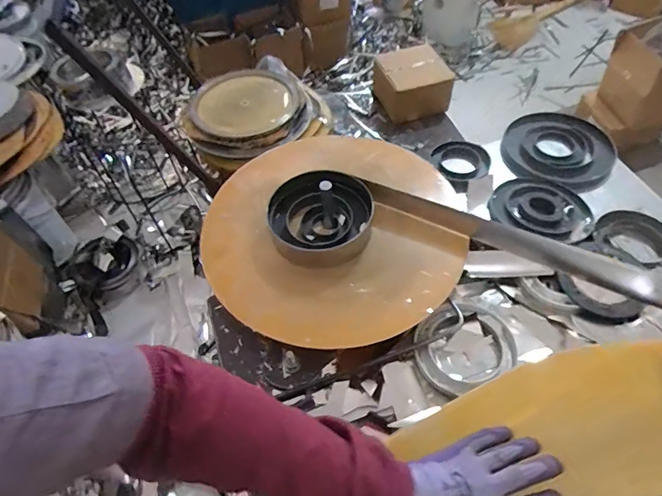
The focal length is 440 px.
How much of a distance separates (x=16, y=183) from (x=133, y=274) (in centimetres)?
44.5

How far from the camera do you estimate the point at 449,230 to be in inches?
25.63

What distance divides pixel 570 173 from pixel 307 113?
82.0cm

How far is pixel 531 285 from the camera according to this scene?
2.124 ft

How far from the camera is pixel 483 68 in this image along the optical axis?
2.169 metres

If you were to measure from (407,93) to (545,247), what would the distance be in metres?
1.186

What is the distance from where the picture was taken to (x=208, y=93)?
1.371 metres

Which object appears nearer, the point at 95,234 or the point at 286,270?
the point at 286,270

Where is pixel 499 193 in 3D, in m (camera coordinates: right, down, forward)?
(0.282, -0.091, 0.732)

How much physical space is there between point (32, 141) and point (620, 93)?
2039mm

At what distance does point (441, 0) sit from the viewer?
2.093 m

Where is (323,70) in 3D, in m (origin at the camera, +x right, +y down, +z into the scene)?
(-0.040, -0.914, 2.242)

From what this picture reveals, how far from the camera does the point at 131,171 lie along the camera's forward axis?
1882 mm

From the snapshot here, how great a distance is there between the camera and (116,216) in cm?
178.4

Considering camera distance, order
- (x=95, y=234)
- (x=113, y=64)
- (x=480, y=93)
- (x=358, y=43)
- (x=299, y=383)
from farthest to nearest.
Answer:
(x=358, y=43) → (x=480, y=93) → (x=95, y=234) → (x=113, y=64) → (x=299, y=383)

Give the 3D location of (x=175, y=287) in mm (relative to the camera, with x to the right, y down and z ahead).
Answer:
(-557, 143, 1572)

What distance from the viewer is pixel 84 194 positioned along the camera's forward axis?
1.889m

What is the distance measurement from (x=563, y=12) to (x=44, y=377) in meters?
2.858

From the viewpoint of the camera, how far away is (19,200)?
1367 millimetres

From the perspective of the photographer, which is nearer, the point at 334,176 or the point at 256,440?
the point at 256,440

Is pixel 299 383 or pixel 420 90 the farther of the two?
pixel 420 90

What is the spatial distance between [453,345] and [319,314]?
19.1 centimetres

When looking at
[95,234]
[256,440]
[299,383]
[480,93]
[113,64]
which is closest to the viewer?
[256,440]
